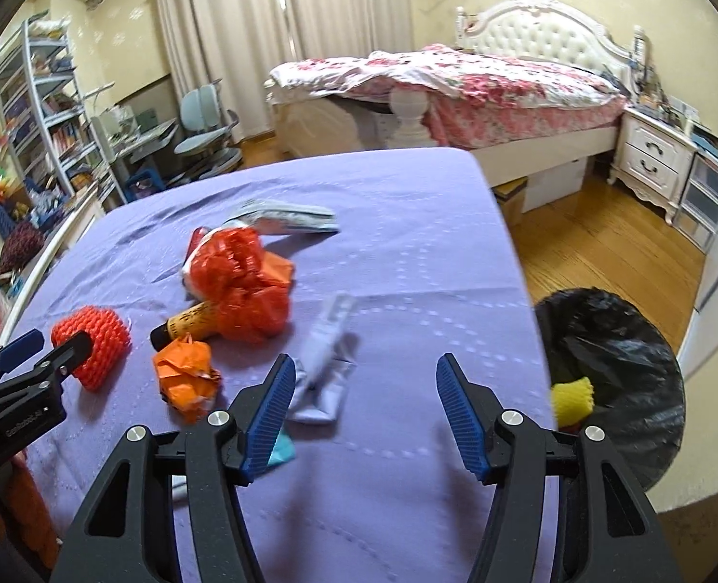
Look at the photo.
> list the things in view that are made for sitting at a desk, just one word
chair
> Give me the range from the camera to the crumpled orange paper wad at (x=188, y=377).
12.9 cm
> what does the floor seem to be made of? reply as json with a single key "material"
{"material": "wood"}
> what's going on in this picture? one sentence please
robot grippers are held over a purple-covered table scattered with crumpled wrappers and other small items, in a bedroom with a trash bin beside the table.
